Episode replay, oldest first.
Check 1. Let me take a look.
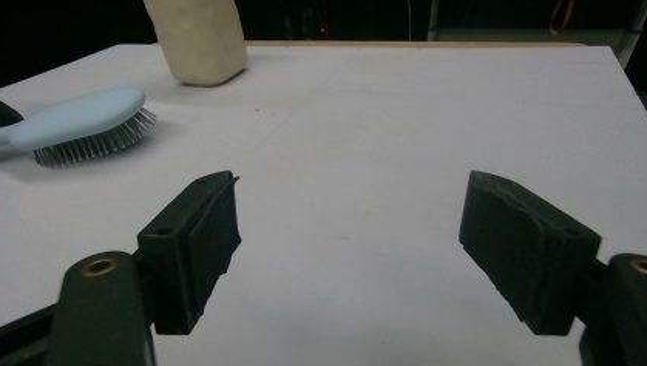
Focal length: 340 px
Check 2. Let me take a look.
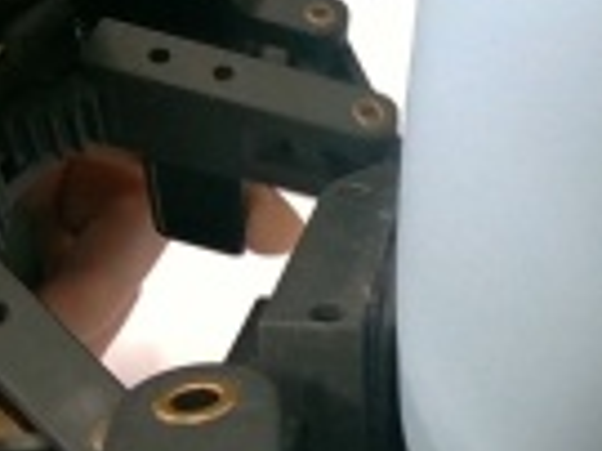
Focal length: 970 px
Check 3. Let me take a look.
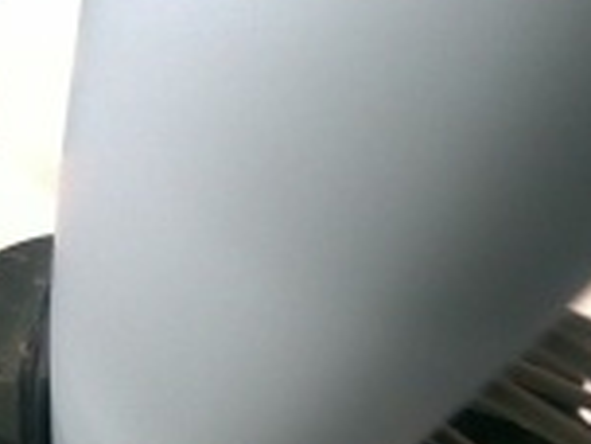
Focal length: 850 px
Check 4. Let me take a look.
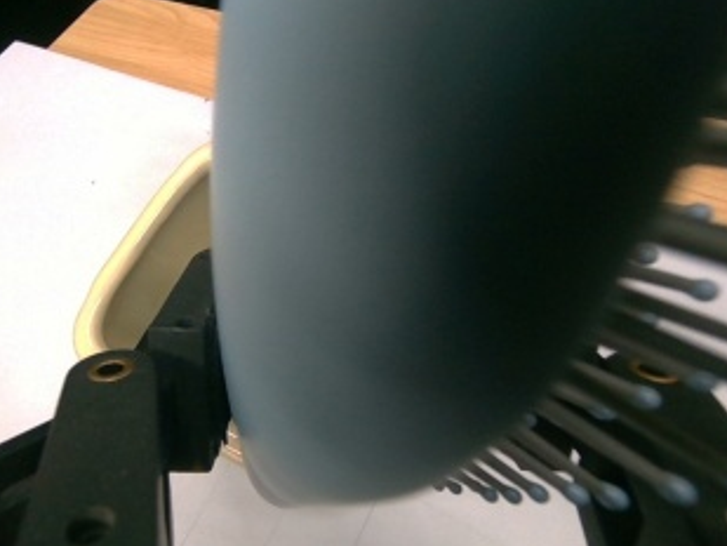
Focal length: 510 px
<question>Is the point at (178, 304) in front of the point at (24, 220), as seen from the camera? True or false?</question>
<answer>true</answer>
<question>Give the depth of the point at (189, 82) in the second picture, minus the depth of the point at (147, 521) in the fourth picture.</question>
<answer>11.6 cm</answer>
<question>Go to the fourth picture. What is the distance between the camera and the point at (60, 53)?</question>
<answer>roughly 39.3 cm</answer>
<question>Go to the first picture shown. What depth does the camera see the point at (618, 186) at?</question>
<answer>roughly 19.8 cm</answer>
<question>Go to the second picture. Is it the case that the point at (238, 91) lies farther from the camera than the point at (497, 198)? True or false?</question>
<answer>true</answer>
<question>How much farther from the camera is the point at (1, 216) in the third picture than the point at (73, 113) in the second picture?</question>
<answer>16.6 cm</answer>
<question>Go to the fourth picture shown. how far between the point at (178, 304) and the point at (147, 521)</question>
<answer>roughly 4.1 cm</answer>
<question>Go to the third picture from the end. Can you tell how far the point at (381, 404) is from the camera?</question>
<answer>roughly 8.2 cm</answer>
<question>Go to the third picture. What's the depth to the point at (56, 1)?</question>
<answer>roughly 44.6 cm</answer>
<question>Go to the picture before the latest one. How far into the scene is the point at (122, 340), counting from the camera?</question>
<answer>roughly 5.9 cm</answer>
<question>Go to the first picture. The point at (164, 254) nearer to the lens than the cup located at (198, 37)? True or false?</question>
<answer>true</answer>
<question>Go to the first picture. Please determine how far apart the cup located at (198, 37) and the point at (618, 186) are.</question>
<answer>roughly 39.1 cm</answer>
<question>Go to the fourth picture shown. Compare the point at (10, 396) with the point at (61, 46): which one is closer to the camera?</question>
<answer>the point at (10, 396)</answer>
